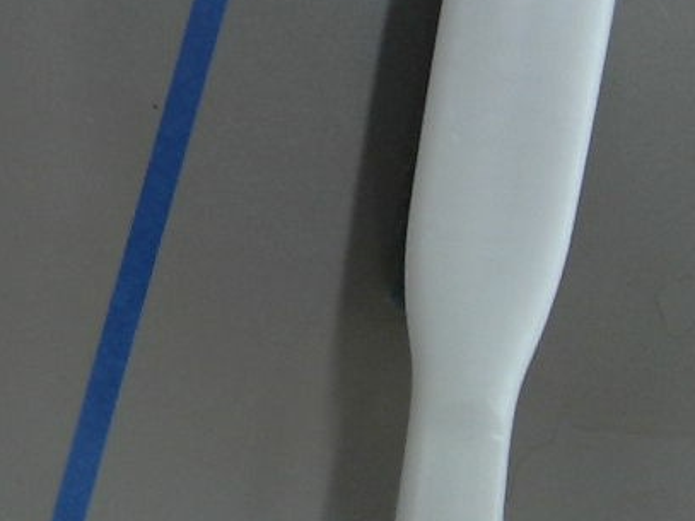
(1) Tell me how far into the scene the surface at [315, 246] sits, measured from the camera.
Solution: 0.241 meters.
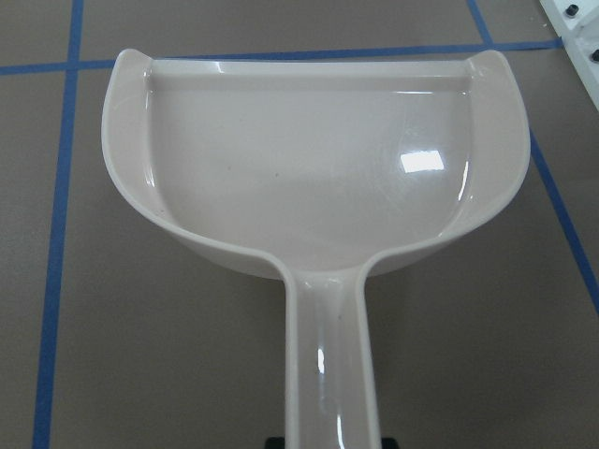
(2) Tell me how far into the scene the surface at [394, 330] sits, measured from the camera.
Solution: 0.308 meters.
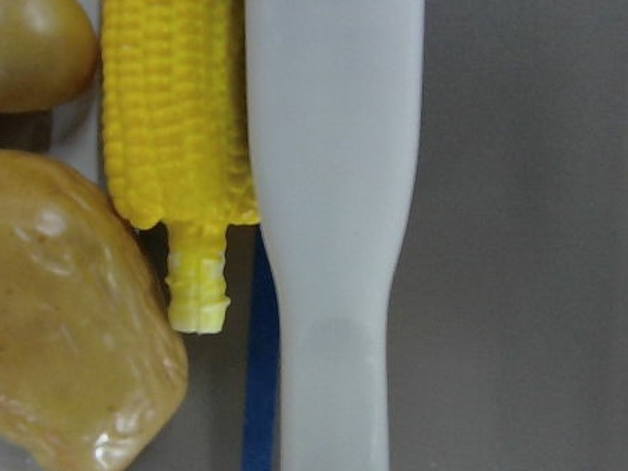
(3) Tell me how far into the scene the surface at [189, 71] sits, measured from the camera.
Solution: 0.159 meters.
